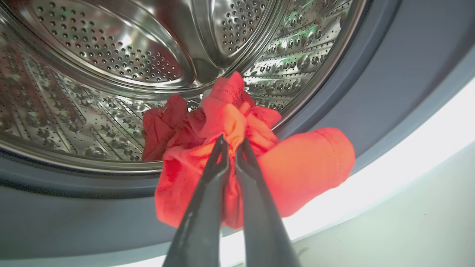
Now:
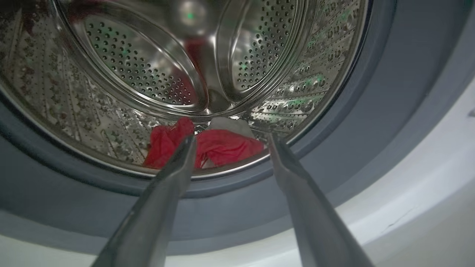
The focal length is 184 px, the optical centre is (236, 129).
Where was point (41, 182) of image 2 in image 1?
[40, 214]
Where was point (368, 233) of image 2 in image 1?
[375, 189]
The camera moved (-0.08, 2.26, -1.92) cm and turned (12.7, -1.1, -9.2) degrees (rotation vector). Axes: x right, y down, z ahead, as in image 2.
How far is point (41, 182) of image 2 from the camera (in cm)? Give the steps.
In image 1: (40, 214)
Lens distortion: too large to triangulate
Estimated depth ≈ 12.8 cm
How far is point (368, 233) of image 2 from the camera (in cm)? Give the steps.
In image 1: (375, 189)
Lens distortion: too large to triangulate
Estimated depth ≈ 20.6 cm
